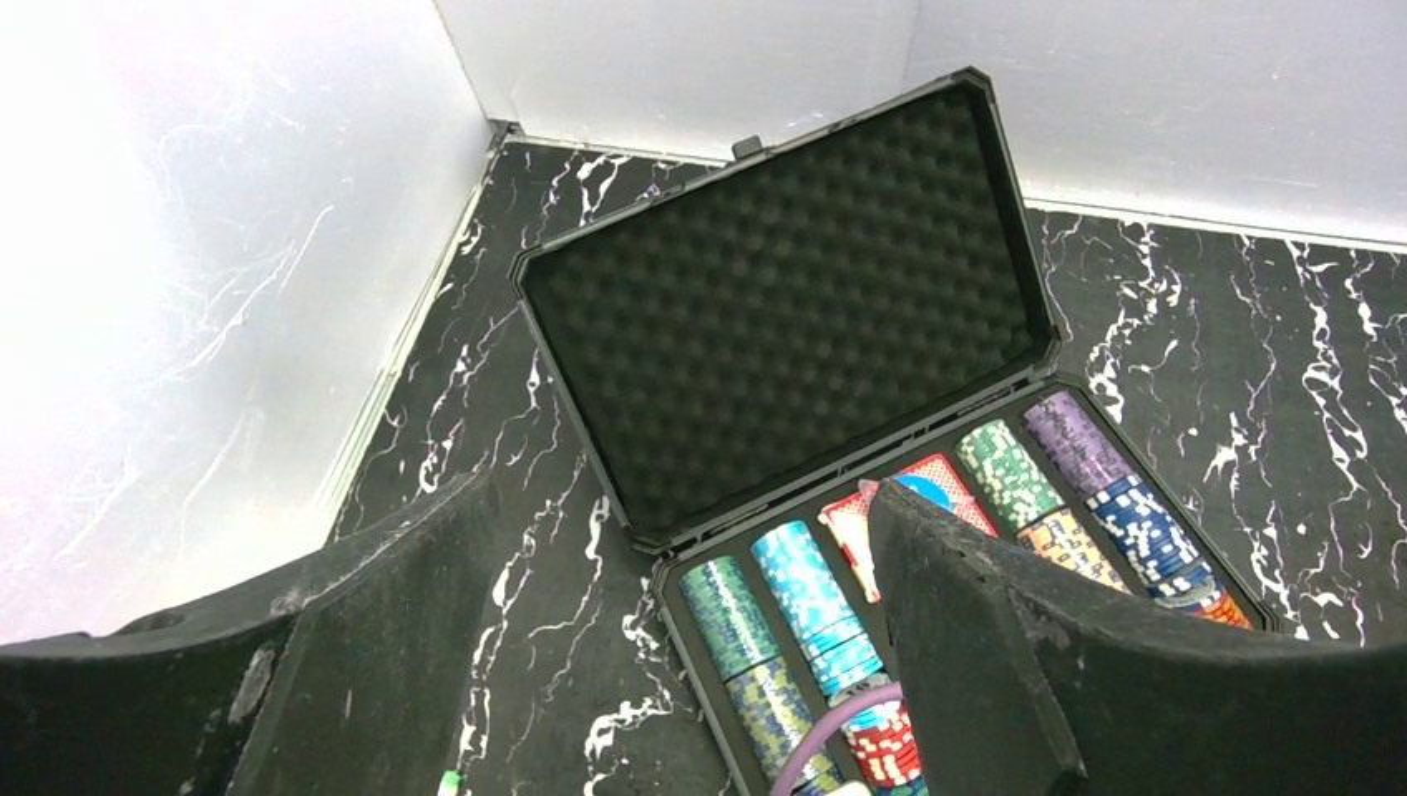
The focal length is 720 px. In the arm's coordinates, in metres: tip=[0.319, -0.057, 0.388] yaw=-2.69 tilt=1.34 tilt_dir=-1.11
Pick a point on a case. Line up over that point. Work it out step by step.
Case: at (788, 319)
Where the gripper would land: (720, 669)
Offset right in the image ≈ 0.051 m
Offset up in the image ≈ 0.217 m
Image right, in the arm's axes = (cos(yaw), sin(yaw)) = (cos(-2.69), sin(-2.69)) = (-0.900, -0.436)
Image up, in the arm's axes = (-sin(yaw), cos(yaw)) = (0.436, -0.900)
Move = offset right · image right + offset up · image up = 0.051 · (-0.900, -0.436) + 0.217 · (0.436, -0.900) = (0.049, -0.218) m
Goal = tip + move = (0.319, -0.057) + (0.049, -0.218) = (0.368, -0.275) m
Length of the move = √(0.049² + (-0.218)²) = 0.223 m
Lined up before moving (within 0.02 m)? 0.223 ≥ 0.02, so no
